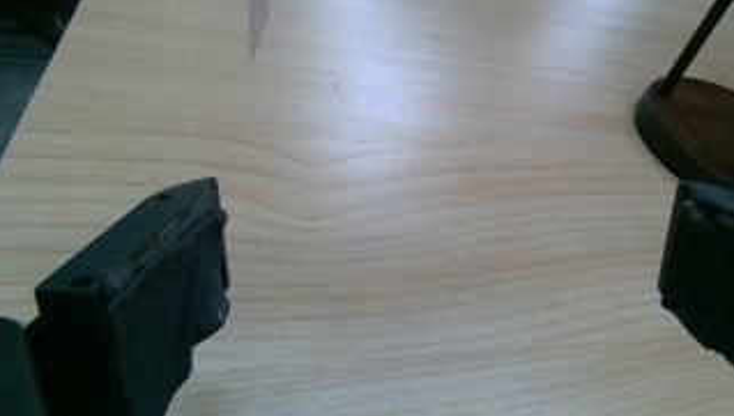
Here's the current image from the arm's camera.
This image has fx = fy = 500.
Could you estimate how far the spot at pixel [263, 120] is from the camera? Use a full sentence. From the lens, the spot at pixel [263, 120] is about 188 mm away.
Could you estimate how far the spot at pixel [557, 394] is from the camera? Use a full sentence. From the lens, the spot at pixel [557, 394] is about 133 mm away.
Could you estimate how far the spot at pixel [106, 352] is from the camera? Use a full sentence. From the lens, the spot at pixel [106, 352] is about 63 mm away.
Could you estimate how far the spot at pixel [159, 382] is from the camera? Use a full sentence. From the lens, the spot at pixel [159, 382] is about 73 mm away.
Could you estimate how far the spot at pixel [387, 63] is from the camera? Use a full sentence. From the lens, the spot at pixel [387, 63] is about 236 mm away.
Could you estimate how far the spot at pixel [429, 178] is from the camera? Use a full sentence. From the lens, the spot at pixel [429, 178] is about 184 mm away.
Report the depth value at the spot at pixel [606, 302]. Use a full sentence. As far as I can tell, the spot at pixel [606, 302] is 159 mm from the camera.
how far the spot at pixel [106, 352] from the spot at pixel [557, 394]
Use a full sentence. Taking depth into account, the spot at pixel [106, 352] and the spot at pixel [557, 394] are 114 mm apart.
